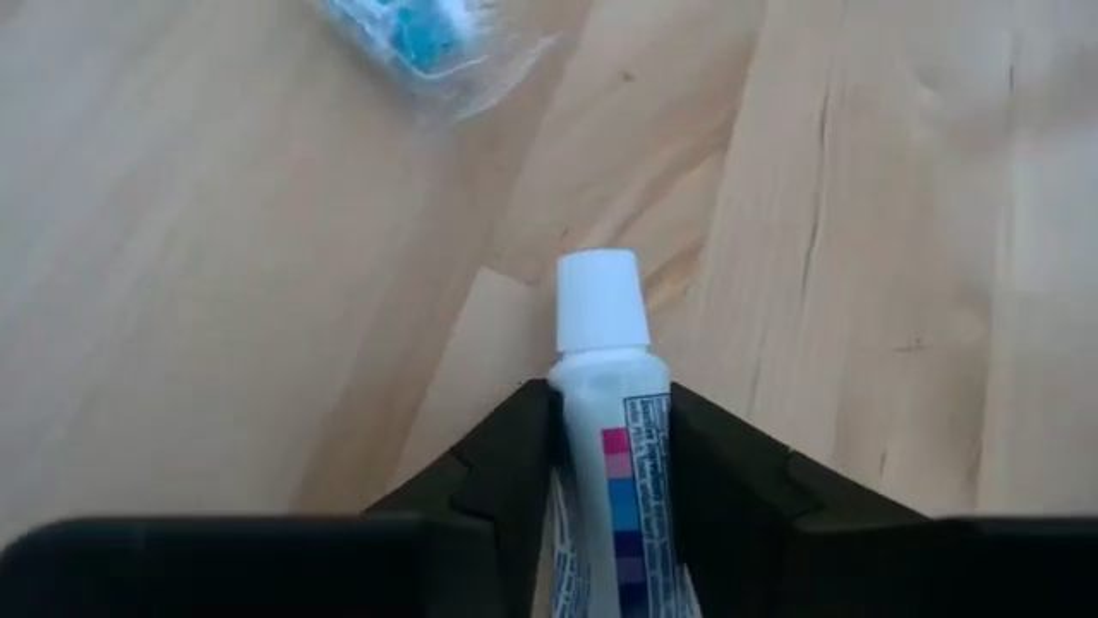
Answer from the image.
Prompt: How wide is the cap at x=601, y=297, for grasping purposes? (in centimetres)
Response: 1.6 centimetres

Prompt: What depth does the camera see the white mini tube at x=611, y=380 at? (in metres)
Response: 0.091 metres

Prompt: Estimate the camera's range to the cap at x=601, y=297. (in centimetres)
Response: 9.8 centimetres

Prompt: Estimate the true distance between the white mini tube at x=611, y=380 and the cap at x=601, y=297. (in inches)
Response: 0.6 inches

